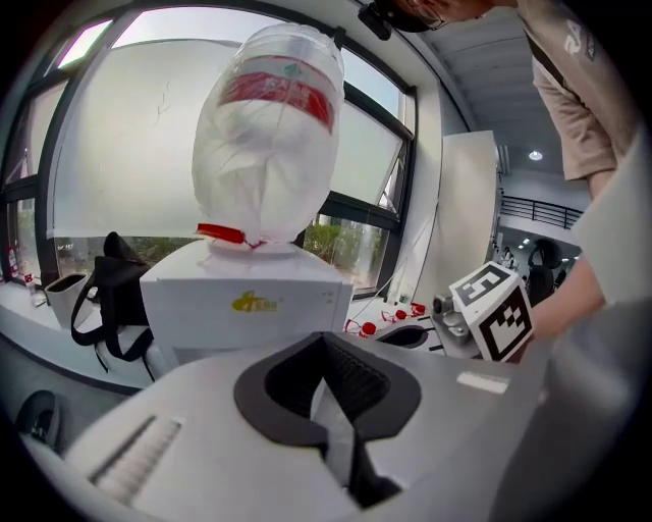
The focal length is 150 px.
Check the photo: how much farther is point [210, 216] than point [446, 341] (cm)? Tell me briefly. Approximately 8 cm.
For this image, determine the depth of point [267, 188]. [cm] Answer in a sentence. The camera is 19 cm from point [267, 188].
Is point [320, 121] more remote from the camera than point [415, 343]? yes
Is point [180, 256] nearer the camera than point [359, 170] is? yes
